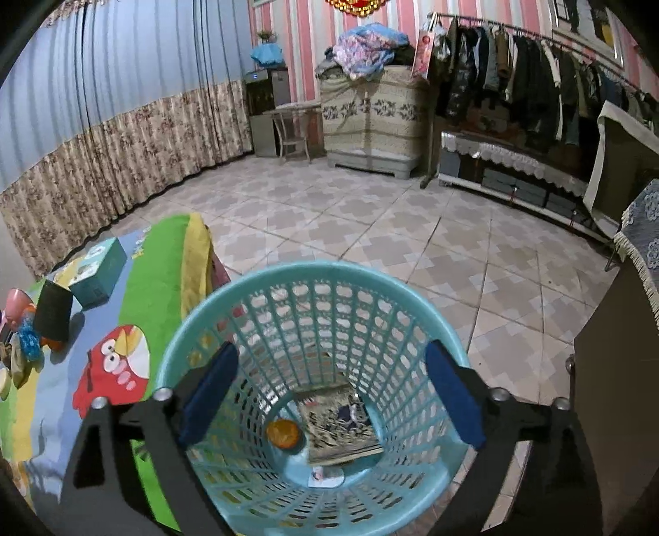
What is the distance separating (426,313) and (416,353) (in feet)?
0.22

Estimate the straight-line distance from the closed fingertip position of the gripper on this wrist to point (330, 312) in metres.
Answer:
0.16

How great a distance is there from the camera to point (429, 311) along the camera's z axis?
204 millimetres

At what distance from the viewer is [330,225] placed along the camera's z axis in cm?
130.2

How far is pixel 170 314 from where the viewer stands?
24.1 cm

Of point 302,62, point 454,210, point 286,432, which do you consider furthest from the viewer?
point 302,62

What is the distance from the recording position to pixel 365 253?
110.5 cm

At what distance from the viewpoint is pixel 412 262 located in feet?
3.44

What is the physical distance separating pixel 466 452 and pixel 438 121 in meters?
2.04

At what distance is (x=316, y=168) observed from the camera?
206.8 cm

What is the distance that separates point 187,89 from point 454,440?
9.657 feet

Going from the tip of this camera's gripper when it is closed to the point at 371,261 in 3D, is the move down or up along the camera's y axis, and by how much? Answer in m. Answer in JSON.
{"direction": "up", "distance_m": 0.076}

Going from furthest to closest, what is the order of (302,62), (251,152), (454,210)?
(251,152) > (302,62) > (454,210)

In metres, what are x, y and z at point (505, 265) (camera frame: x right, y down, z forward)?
(0.821, -0.025, 0.988)

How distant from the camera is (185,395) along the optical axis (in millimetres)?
65

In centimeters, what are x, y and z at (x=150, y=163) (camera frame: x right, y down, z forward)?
(-174.4, -103.3, 183.2)

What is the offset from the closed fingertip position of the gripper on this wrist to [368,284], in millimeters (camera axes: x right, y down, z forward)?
(36, -22, 121)

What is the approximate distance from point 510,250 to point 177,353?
139.7 centimetres

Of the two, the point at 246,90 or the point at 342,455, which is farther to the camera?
the point at 246,90

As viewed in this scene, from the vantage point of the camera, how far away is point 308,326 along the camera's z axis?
0.30 meters

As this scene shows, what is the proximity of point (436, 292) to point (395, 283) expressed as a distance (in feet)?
2.48

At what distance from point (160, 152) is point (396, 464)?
276.8 cm

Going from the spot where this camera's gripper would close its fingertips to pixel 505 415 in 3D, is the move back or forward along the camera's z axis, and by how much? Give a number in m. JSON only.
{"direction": "back", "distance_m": 0.076}

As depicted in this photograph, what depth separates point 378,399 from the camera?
322 mm

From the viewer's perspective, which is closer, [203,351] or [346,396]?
[203,351]

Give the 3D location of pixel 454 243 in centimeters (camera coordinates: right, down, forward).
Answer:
(60.5, -13.0, 112.9)

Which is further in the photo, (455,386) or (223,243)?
(223,243)
